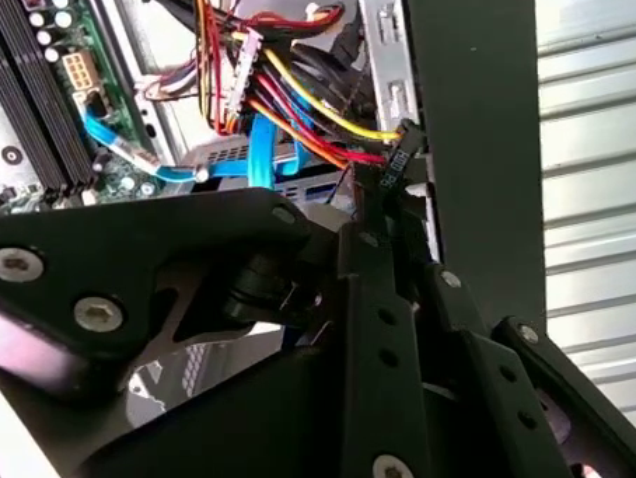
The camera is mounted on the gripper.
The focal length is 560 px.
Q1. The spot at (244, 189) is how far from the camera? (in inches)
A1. 4.6 inches.

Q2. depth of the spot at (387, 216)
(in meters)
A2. 0.149 meters.

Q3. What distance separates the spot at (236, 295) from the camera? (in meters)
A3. 0.110 meters.

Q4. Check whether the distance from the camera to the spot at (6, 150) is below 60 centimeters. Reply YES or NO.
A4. YES.

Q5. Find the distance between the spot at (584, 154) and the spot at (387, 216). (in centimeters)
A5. 27.2 centimeters.

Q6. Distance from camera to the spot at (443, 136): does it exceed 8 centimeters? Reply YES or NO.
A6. YES.

